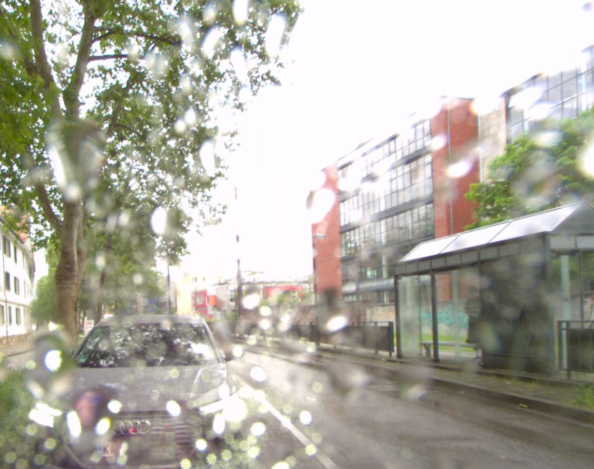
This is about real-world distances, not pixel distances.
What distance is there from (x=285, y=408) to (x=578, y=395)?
463cm

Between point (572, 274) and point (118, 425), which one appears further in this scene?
point (572, 274)

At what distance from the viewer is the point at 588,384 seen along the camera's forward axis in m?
8.65

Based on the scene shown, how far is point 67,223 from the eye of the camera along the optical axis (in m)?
9.74

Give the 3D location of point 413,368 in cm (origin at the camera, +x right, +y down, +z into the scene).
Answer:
(279, 341, 1158)

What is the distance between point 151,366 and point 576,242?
25.6ft

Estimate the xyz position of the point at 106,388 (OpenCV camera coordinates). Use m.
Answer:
(-1.67, 1.32, 3.39)

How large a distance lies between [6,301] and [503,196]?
117 ft

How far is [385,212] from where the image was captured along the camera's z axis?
145ft

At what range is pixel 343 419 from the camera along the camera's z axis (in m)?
6.87

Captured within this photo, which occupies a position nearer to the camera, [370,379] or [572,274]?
[572,274]

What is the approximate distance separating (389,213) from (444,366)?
3304 centimetres

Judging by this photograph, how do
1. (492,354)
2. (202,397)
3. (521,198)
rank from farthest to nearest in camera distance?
(521,198), (492,354), (202,397)

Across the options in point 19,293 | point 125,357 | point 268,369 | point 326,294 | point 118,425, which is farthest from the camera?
point 326,294

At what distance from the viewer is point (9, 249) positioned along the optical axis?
33531 millimetres

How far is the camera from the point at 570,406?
7312mm

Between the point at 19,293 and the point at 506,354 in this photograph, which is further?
the point at 19,293

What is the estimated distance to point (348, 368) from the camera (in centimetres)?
1337

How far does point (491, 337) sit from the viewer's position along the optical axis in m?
9.87

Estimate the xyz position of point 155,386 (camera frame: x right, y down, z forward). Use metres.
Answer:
(-1.25, 1.32, 3.51)

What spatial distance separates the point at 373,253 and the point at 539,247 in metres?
35.8

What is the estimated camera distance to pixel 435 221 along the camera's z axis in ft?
128

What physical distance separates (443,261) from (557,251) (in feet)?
7.90
